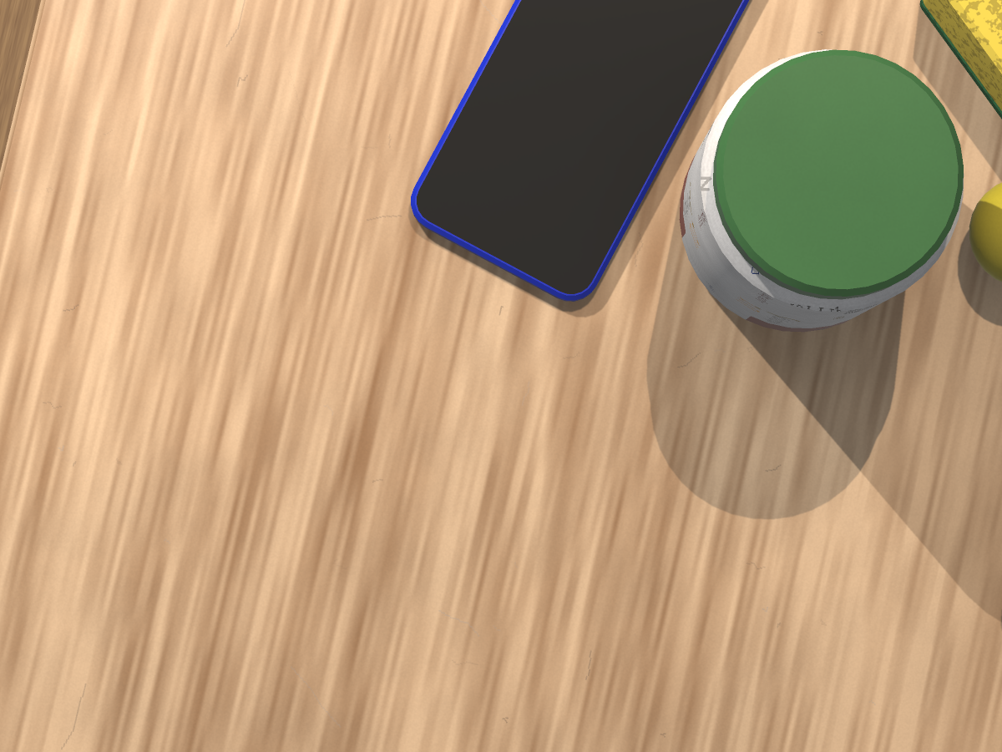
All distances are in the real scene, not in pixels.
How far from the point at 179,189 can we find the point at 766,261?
0.743 ft

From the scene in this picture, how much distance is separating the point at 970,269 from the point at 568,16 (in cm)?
16.3

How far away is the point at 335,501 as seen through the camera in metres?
0.904

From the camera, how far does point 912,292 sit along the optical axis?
908mm

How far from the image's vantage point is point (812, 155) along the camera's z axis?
790mm

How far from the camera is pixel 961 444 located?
90.6 cm

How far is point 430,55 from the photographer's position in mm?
912

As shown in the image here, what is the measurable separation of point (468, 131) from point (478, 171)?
0.047ft

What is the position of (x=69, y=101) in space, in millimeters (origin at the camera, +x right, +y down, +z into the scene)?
(-148, -94, 911)

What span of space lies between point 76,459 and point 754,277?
249mm

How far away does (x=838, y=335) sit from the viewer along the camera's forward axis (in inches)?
35.73

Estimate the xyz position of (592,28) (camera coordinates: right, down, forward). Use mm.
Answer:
(31, -118, 904)

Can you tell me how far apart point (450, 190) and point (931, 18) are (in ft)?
0.574

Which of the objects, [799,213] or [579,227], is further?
[579,227]

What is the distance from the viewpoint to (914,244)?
78.9 centimetres

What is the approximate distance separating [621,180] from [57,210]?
193 mm

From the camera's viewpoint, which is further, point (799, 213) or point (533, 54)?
point (533, 54)

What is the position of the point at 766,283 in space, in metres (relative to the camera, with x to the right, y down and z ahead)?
(0.081, -0.028, 0.806)

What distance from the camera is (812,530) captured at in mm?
904

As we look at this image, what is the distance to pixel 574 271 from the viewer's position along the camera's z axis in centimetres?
90.0
